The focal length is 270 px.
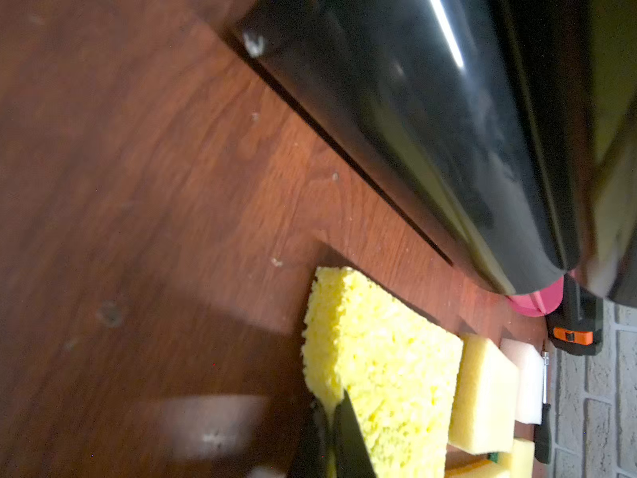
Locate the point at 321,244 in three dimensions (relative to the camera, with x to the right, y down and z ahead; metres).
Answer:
(0.001, 0.002, 0.101)

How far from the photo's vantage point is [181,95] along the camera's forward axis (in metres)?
0.071

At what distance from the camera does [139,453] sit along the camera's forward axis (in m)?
0.063

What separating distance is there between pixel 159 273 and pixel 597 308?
0.647m

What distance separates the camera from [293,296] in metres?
0.092

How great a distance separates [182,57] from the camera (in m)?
0.071

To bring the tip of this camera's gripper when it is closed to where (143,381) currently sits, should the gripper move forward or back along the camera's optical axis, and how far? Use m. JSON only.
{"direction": "back", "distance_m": 0.030}

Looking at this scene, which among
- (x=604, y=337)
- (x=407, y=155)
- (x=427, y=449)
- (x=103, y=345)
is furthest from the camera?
(x=604, y=337)

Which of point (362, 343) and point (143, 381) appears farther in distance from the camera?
point (362, 343)

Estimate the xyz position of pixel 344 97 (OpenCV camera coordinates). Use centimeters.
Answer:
(0.7, -3.5, 7.2)

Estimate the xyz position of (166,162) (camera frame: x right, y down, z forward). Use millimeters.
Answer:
(-37, -17, 68)

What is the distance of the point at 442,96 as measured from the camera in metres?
0.069

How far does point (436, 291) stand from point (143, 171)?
16.0cm

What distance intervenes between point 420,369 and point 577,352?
1.993 feet

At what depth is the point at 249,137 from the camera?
3.28 inches

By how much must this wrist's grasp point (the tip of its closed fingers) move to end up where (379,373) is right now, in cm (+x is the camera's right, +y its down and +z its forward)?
(1.7, -0.7, 0.1)

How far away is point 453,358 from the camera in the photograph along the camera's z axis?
0.132 meters

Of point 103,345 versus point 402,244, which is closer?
point 103,345

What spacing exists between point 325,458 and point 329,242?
6.3cm

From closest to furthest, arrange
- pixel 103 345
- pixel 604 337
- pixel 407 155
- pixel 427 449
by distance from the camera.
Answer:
pixel 103 345 → pixel 407 155 → pixel 427 449 → pixel 604 337

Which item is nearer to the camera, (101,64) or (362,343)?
(101,64)

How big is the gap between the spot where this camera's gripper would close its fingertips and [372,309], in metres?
0.033

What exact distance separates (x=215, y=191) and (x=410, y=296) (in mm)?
112

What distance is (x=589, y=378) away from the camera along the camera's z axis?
0.538 meters

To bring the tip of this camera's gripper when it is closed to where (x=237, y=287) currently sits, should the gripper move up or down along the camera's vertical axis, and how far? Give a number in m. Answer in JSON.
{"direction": "up", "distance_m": 0.040}

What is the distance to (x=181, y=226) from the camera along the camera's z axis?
70 mm

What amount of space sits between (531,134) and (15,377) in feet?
0.456
